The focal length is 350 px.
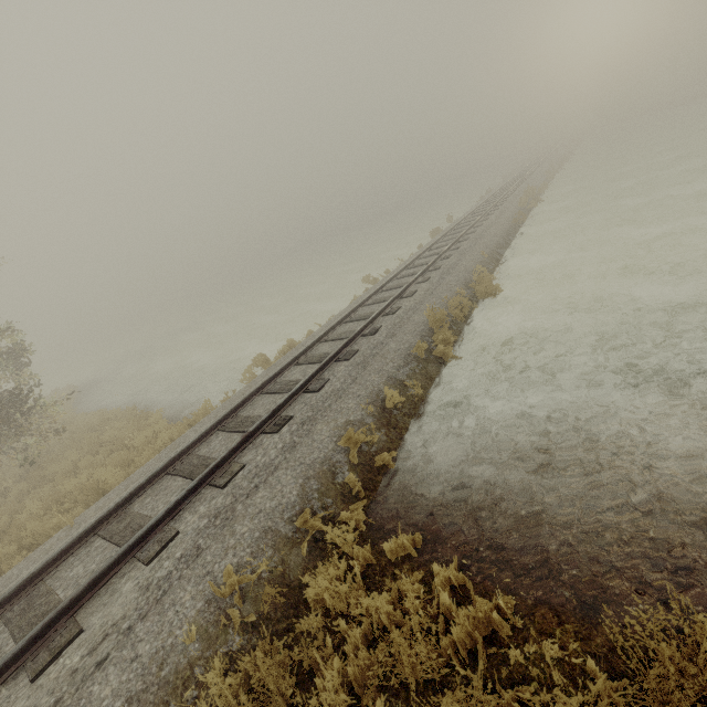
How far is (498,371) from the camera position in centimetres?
761

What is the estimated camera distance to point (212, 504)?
18.6 ft

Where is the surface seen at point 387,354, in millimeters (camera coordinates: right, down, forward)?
(840, 14, 8812)

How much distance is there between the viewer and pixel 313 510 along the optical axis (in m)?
5.18

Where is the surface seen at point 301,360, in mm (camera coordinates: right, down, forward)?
(-1506, 206, 10148)

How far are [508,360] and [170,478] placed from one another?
24.5ft

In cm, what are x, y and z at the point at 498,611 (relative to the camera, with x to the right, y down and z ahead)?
(141, 251, 344)

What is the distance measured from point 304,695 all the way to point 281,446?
3.75 metres

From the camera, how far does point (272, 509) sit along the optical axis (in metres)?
5.28

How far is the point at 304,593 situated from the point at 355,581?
0.66 meters

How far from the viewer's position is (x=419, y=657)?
10.2 feet

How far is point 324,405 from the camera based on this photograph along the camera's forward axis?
7.44m

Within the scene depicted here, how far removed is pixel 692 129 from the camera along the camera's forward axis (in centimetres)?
2867

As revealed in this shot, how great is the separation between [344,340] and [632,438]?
7149 mm

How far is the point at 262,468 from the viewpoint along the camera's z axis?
616cm

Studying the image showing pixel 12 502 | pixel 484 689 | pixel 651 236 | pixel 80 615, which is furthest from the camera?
pixel 651 236

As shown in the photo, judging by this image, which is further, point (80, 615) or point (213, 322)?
point (213, 322)

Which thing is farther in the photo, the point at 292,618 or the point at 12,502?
the point at 12,502

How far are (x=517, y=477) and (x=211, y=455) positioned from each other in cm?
564

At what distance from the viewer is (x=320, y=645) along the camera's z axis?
12.4ft

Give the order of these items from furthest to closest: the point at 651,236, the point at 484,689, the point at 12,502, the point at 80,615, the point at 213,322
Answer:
the point at 213,322, the point at 651,236, the point at 12,502, the point at 80,615, the point at 484,689

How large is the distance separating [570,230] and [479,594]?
17.7 metres

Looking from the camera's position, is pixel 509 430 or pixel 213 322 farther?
pixel 213 322
